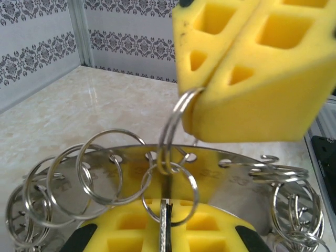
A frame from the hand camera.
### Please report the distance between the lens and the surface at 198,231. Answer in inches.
2.4

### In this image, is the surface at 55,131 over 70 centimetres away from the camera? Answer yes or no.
No

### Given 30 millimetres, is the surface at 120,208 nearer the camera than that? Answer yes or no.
No

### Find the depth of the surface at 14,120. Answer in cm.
48.2

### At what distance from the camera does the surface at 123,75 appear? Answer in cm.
68.8

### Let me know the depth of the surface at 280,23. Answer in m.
0.053

